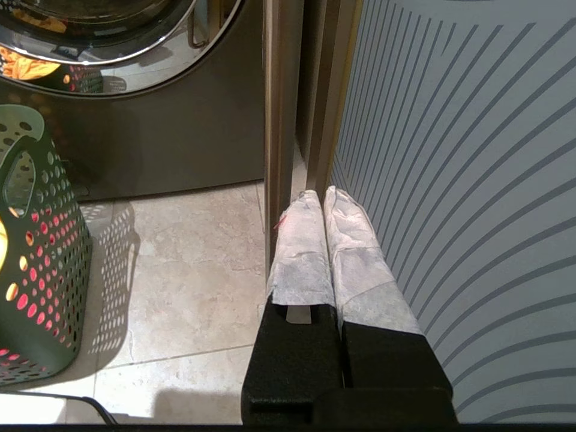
Where in the image can you see the basket?
x=42, y=239
